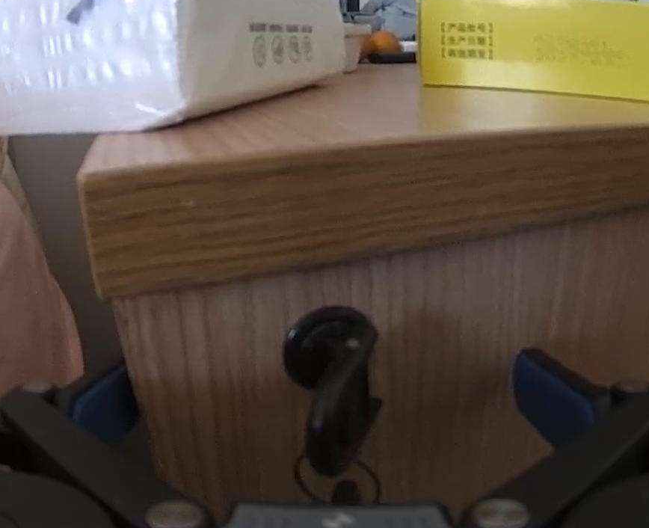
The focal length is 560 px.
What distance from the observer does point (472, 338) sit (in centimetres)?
14.8

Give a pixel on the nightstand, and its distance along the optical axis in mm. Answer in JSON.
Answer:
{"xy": [423, 167], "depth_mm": 114}

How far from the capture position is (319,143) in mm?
109

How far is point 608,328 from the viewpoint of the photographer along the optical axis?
0.17m

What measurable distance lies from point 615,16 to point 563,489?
18.7 centimetres

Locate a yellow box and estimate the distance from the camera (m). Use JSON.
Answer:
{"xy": [600, 54], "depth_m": 0.186}

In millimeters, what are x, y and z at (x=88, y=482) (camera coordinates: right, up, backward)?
(-32, -30, -67)

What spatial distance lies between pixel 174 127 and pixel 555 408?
0.12 metres

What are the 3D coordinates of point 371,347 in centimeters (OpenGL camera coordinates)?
(1.1, -1.9, -12.6)

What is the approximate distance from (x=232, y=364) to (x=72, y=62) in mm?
91

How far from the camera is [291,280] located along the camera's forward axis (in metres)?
0.12

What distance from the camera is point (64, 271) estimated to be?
1.675 ft

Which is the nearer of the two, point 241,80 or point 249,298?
point 249,298

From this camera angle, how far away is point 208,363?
122 millimetres

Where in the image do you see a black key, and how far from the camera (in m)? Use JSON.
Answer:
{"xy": [336, 385], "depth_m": 0.106}

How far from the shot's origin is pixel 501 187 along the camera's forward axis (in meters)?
0.12

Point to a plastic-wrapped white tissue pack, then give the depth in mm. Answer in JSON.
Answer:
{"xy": [152, 27], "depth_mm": 122}

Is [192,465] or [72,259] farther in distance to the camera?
[72,259]

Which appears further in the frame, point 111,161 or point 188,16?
point 188,16

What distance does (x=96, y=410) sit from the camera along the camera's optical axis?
0.10m

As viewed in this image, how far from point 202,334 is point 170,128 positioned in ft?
0.18
